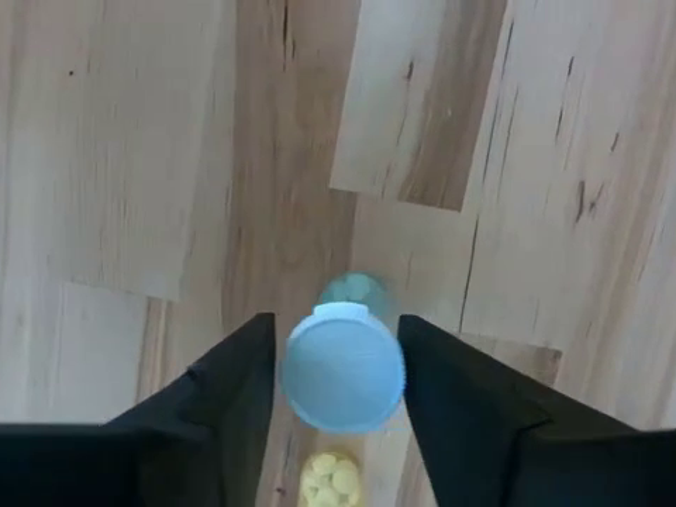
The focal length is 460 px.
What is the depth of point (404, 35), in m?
0.15
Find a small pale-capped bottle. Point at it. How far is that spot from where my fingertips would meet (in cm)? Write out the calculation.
Where the fingertips would meet: pixel (345, 337), depth ≈ 11.0 cm
Small pale-capped bottle: pixel (341, 369), depth ≈ 9.3 cm
Forward = object depth - fingertip depth = 9.3 - 11.0 = -1.7 cm
Right of the fingertips ≈ -0.2 cm
Down from the fingertips ≈ 0.4 cm
Total distance = √(forward² + right² + down²) = √((-1.7)² + (-0.2)² + 0.4²) = 1.8 cm
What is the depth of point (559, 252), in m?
0.16
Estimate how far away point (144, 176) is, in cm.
16.4
